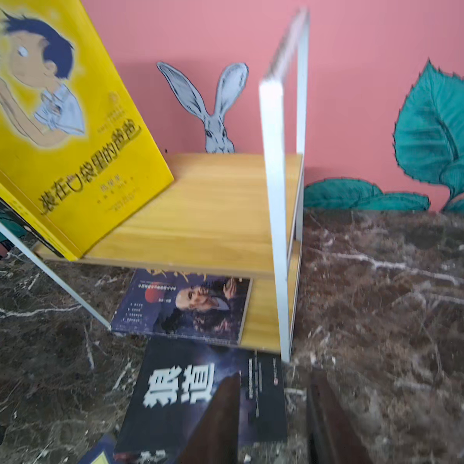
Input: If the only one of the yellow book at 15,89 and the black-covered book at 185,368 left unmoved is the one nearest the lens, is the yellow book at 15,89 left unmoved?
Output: yes
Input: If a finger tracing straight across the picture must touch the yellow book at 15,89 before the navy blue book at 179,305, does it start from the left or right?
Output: left
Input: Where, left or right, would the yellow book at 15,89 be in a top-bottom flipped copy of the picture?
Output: left
